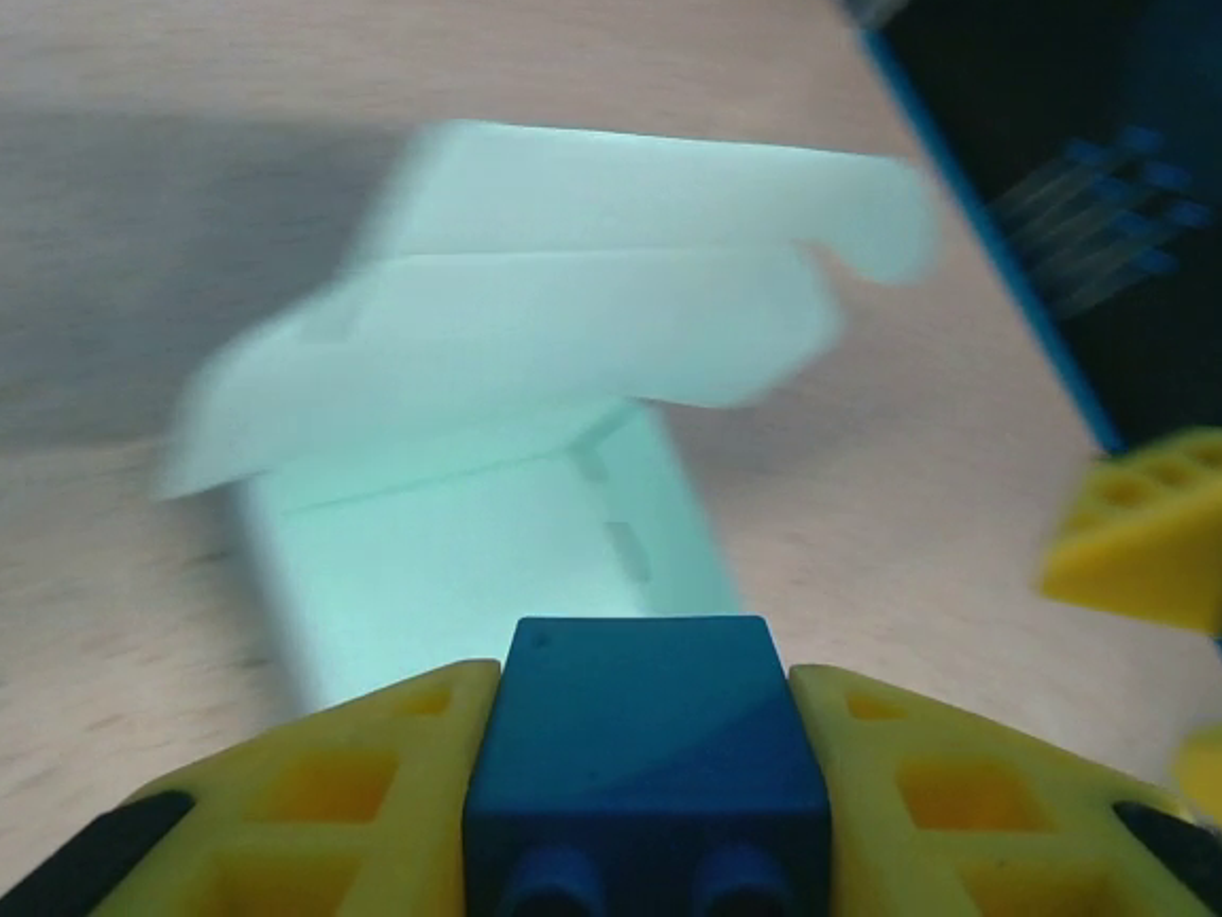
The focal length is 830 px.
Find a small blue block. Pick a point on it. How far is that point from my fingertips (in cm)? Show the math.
Where the fingertips would meet: pixel (647, 710), depth ≈ 9.3 cm
Small blue block: pixel (641, 739), depth ≈ 7.8 cm
Forward = object depth - fingertip depth = 7.8 - 9.3 = -1.5 cm
Right of the fingertips ≈ -0.1 cm
Down from the fingertips ≈ -0.3 cm
Total distance = sqrt(forward^2 + right^2 + down^2) = sqrt((-1.5)^2 + (-0.1)^2 + (-0.3)^2) = 1.5 cm
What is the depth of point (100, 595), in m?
0.232
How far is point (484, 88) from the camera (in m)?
0.427
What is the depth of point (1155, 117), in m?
0.665
